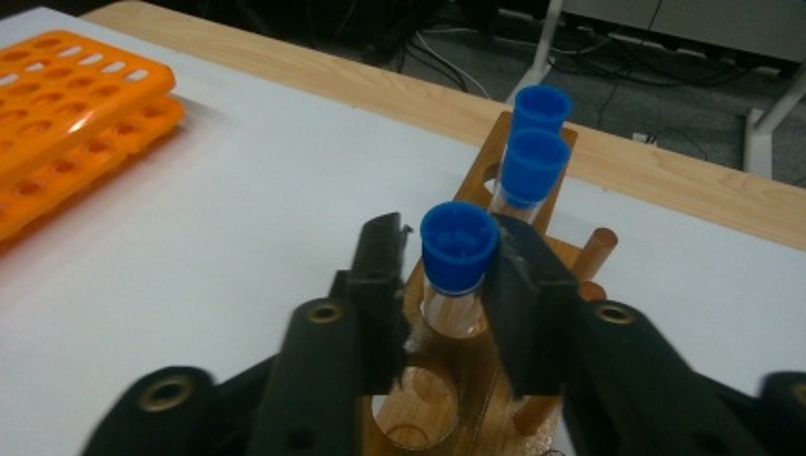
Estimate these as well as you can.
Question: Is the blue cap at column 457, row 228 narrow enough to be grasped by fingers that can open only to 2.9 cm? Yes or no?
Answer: yes

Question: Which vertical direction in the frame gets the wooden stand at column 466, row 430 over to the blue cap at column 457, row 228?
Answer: up

